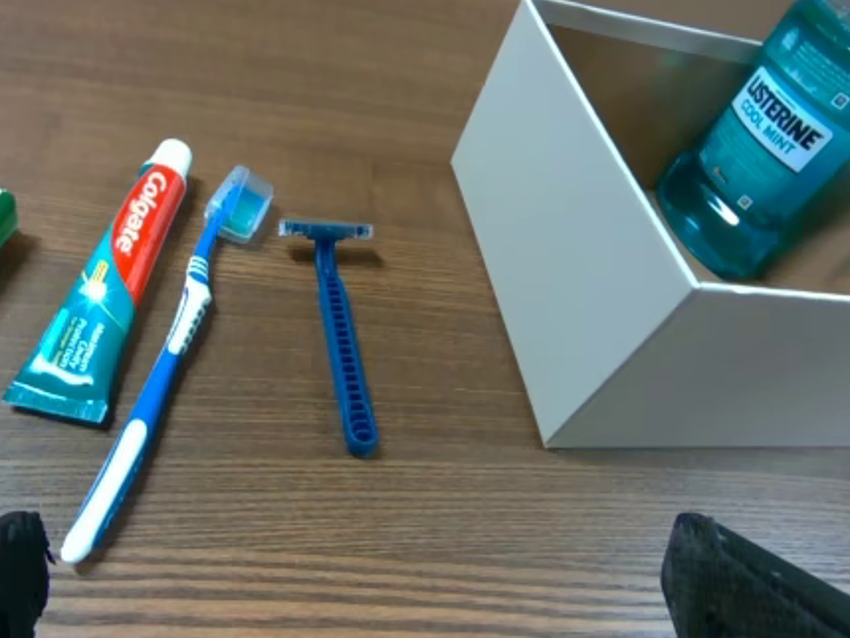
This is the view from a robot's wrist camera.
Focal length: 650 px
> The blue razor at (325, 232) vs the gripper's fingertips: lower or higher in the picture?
Higher
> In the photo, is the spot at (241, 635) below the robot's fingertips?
Yes
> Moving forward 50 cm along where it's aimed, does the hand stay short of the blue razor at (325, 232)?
No
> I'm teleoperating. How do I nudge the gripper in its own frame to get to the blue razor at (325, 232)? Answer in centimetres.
Left by 1.6 cm, then down by 2.3 cm, then forward by 21.0 cm
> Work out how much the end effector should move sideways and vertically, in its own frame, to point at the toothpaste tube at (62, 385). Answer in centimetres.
Left by 10.2 cm, then down by 4.7 cm
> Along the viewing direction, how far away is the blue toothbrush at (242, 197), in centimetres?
29.9 cm
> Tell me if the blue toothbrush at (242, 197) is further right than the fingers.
No
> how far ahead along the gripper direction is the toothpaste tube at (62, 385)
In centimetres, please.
11.7 cm
